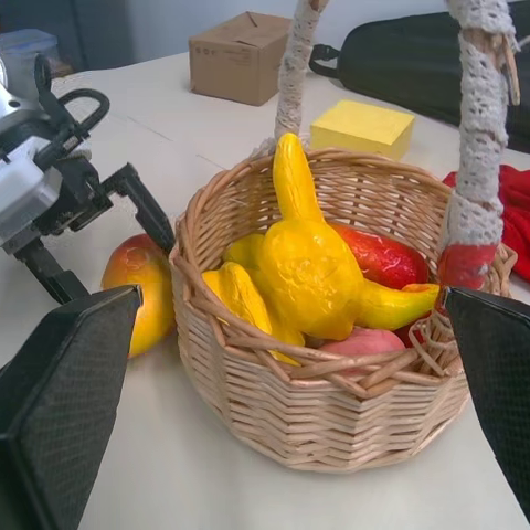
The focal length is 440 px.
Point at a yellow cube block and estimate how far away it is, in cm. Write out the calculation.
Pixel: (352, 126)
Endpoints: (314, 122), (411, 135)
Apparent span = √((411 − 314)² + (135 − 122)²) = 98 px
True span ≈ 12.7 cm
Depth = focal length × true span ÷ apparent span = 440 × 12.7 ÷ 98 = 57.0 cm
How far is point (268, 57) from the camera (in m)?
0.66
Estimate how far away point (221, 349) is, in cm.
20.5
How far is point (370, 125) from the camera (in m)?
0.53
